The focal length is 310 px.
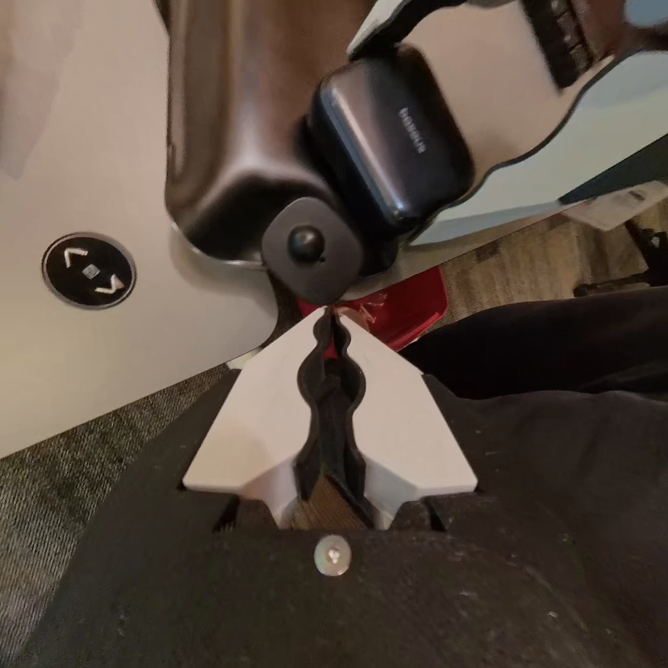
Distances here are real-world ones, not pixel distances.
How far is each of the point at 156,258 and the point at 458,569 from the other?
169 millimetres

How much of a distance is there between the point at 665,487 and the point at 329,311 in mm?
188

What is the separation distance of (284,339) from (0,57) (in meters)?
0.167

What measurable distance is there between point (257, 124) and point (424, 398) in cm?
13.5

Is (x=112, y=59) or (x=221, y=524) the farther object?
(x=112, y=59)

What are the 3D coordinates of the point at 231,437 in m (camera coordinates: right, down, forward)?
(-0.025, 0.025, 0.074)

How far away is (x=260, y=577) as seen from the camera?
0.046 metres

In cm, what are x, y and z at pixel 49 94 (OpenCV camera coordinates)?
(-12.3, -10.3, 13.9)

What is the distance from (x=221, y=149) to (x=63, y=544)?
0.997 meters

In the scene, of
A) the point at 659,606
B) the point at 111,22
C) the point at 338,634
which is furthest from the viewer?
the point at 111,22

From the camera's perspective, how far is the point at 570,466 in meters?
0.179

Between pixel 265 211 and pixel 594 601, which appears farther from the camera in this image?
pixel 265 211

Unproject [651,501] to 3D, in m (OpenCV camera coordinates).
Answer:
(0.156, 0.082, 0.147)

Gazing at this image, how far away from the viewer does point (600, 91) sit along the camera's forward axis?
94 millimetres

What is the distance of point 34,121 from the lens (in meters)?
0.137

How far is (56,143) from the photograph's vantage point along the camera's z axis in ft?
0.460

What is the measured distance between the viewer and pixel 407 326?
846mm

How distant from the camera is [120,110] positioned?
14.9cm

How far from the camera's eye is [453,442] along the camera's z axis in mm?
73

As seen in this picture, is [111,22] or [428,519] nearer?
[428,519]

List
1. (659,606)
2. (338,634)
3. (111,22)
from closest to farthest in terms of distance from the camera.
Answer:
(338,634) < (659,606) < (111,22)

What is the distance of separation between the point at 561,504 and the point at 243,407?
184 mm

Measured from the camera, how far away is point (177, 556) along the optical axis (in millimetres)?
50
